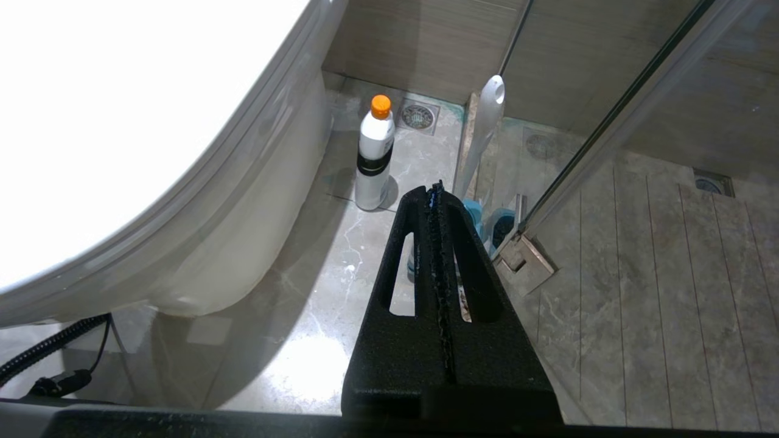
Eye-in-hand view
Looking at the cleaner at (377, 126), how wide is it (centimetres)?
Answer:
About 5.7 centimeters, judging by the image.
